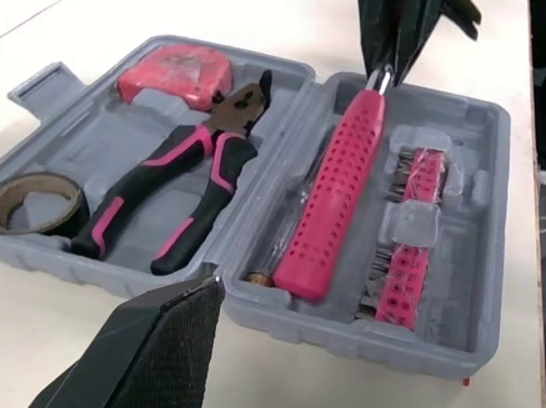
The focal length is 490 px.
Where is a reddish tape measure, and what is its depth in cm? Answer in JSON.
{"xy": [176, 75], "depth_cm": 30.4}
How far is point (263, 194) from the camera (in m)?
0.24
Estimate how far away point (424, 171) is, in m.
0.27
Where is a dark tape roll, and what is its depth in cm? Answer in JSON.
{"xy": [33, 201], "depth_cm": 23.5}
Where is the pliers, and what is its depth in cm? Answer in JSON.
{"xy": [216, 194], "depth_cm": 24.2}
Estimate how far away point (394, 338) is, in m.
0.19
